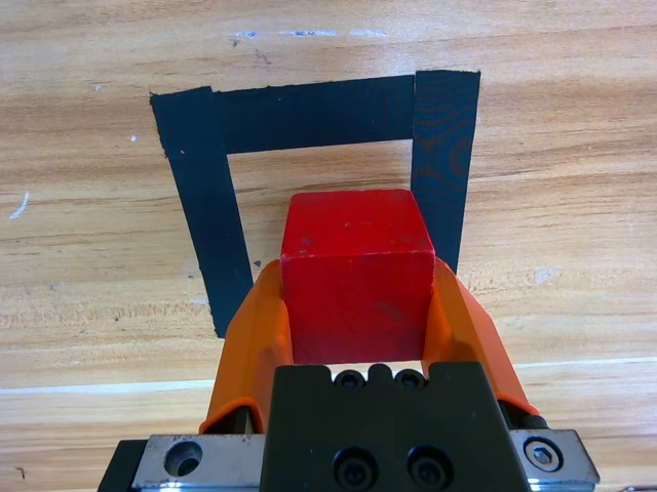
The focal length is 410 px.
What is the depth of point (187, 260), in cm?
15.8
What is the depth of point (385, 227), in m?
0.113
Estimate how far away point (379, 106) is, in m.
0.128
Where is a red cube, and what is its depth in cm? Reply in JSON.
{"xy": [356, 255], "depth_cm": 10.3}
